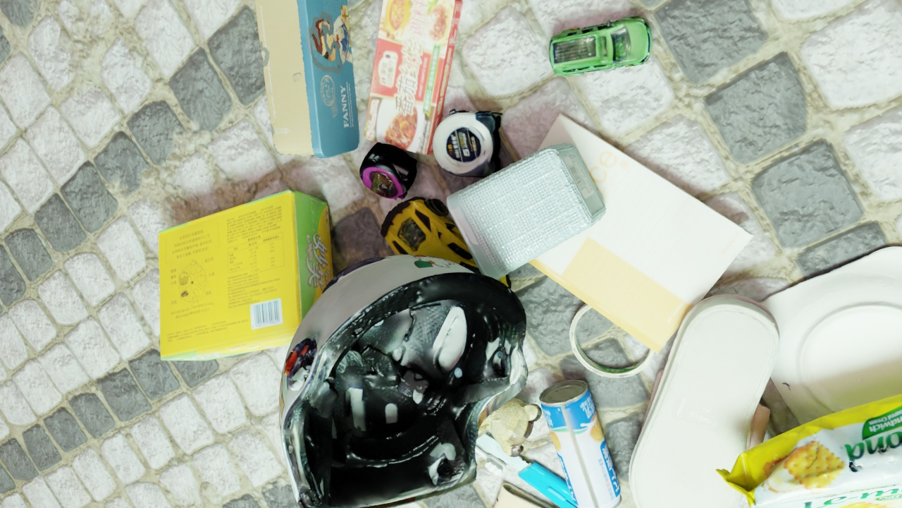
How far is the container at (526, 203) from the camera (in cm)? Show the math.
Edge pixels: (465, 241), (590, 175)
True size ≈ 13.1 cm
Apparent size = √((590 − 465)² + (241 − 175)²) = 141 px
Focal length ≈ 650 px
Distance from the camera = focal length × true size ÷ apparent size = 650 × 13.1 ÷ 141 = 60.4 cm
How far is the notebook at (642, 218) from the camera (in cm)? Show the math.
Edge pixels: (539, 147), (725, 271)
True size ≈ 21.4 cm
Apparent size = √((725 − 539)² + (271 − 147)²) = 224 px
Distance from the camera = focal length × true size ÷ apparent size = 650 × 21.4 ÷ 224 = 62.1 cm
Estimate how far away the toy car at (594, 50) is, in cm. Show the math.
Edge pixels: (549, 54), (651, 38)
True size ≈ 9.2 cm
Apparent size = √((651 − 549)² + (54 − 38)²) = 103 px
Distance from the camera = focal length × true size ÷ apparent size = 650 × 9.2 ÷ 103 = 58.1 cm
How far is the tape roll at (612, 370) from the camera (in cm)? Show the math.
Edge pixels: (573, 316), (644, 368)
True size ≈ 8.9 cm
Apparent size = √((644 − 573)² + (368 − 316)²) = 88 px
Distance from the camera = focal length × true size ÷ apparent size = 650 × 8.9 ÷ 88 = 65.7 cm
